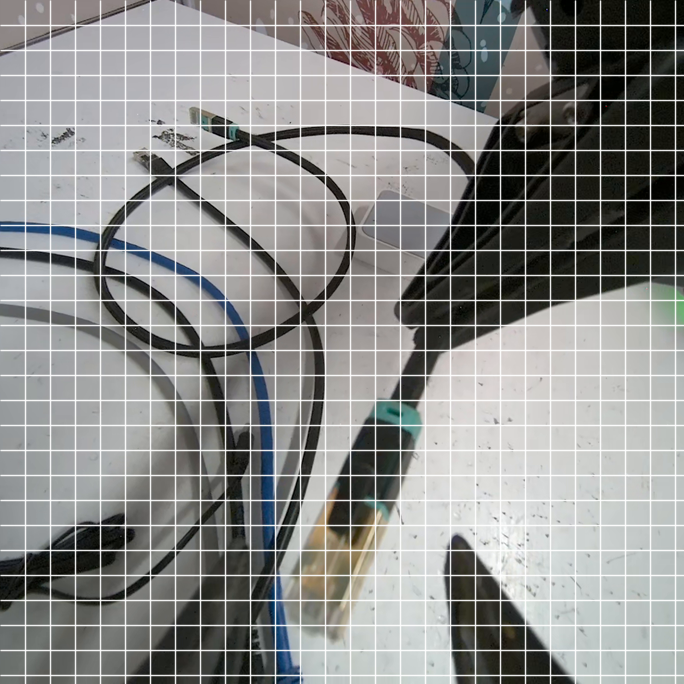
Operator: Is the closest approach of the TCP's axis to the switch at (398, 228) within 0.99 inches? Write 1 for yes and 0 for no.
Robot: 0
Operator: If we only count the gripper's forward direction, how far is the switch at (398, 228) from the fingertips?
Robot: About 9.5 inches
